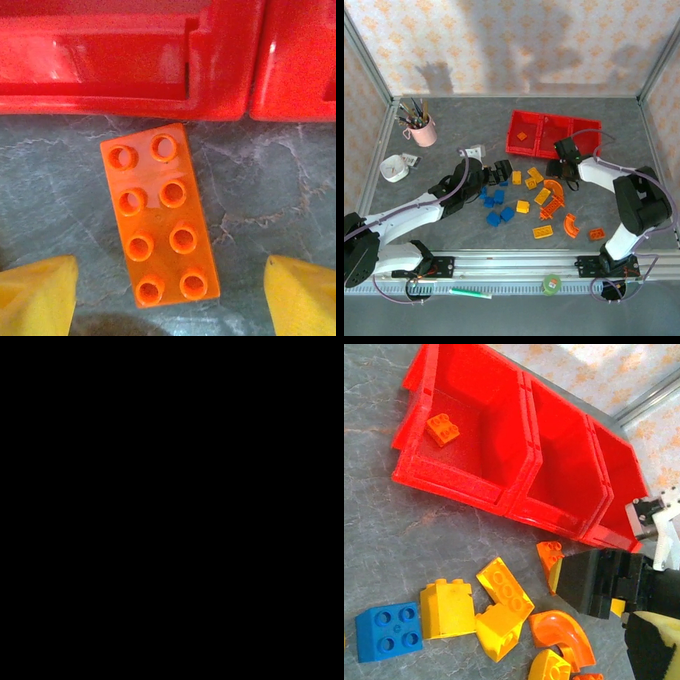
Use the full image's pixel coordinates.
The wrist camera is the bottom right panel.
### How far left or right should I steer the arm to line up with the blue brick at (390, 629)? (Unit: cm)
Left: 5.9 cm

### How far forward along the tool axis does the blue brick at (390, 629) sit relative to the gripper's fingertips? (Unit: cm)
Approximately 6.6 cm

